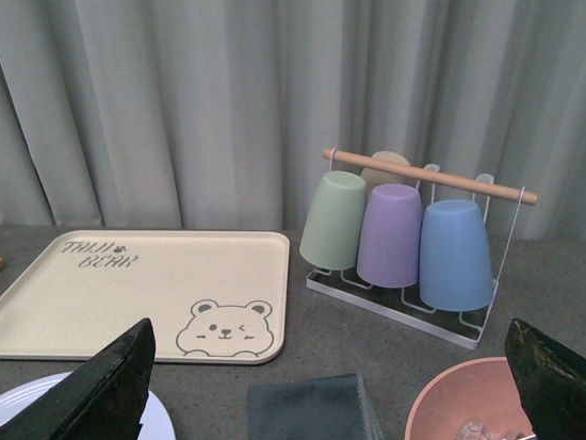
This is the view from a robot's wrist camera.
camera depth of the point at (408, 428)	0.288 m
extra camera distance the point at (325, 290) compared to the point at (411, 228)	0.104 m
measured distance the point at (408, 428) to the point at (509, 1)	0.547 m
depth at the point at (30, 128)	0.633 m
sensor-to-point at (432, 321) distance	0.513 m
the point at (509, 1) depth beyond the point at (384, 423)	0.161 m
spatial distance the point at (432, 321) to the point at (30, 128)	0.633 m
